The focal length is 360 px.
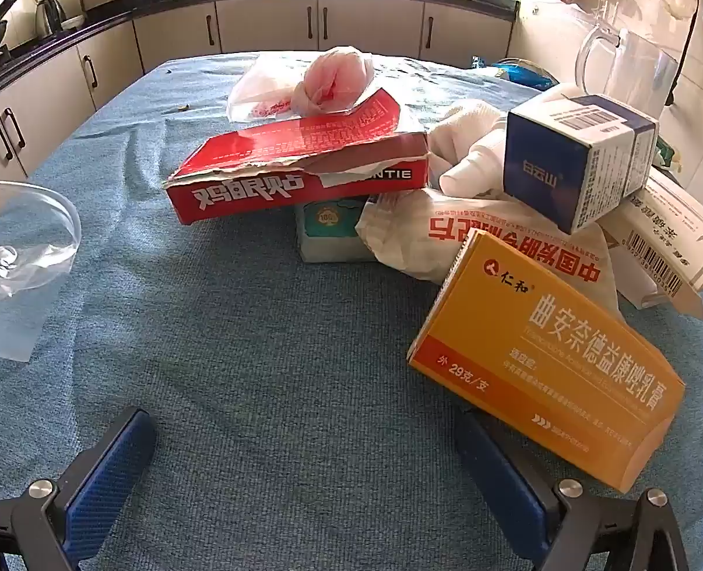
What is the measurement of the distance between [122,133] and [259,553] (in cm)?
30.2

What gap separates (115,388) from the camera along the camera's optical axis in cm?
10.5

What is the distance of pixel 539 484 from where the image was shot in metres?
0.068

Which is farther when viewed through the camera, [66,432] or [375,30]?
[375,30]

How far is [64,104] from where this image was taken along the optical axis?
0.719m

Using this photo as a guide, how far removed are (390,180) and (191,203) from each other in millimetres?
80

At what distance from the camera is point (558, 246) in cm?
11.9

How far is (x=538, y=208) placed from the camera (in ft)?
0.377

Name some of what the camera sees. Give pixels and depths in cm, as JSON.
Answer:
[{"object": "blue bench", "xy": [251, 327], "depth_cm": 12.9}, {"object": "orange box", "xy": [548, 356], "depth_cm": 9.5}]

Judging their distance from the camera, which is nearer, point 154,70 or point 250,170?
point 250,170

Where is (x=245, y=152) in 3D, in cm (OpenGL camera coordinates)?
(-4.3, 5.6, -13.8)

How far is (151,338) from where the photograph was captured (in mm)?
121

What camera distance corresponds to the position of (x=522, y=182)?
0.116 metres

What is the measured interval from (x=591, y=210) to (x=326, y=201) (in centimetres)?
10.5

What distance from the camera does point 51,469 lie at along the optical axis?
3.15 inches

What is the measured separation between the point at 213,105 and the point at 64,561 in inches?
12.24

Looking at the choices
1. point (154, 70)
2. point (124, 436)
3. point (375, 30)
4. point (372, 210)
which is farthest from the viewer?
point (375, 30)

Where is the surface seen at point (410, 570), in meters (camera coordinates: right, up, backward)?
(0.021, -0.083, -0.080)
